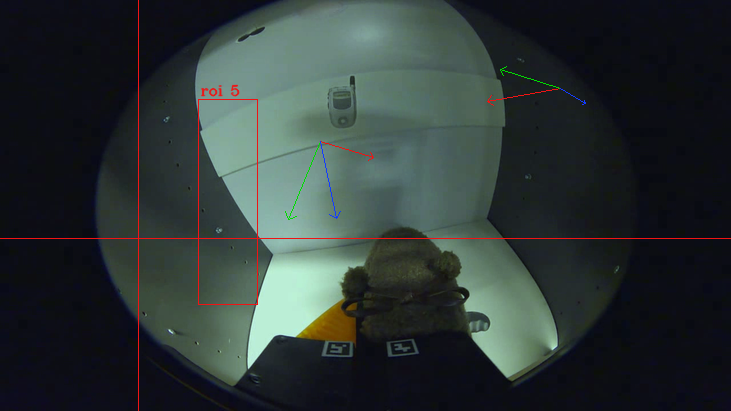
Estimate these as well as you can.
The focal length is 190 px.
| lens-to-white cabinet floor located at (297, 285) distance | 21 centimeters |
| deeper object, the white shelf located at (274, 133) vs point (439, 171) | point (439, 171) |
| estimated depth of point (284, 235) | 23 centimeters |
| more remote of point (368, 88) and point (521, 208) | point (521, 208) |
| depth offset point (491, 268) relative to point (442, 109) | 3 centimeters |
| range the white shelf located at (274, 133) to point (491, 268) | 28 centimeters |
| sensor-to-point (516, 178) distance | 16 centimeters |
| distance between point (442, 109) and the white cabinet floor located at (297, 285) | 28 centimeters |
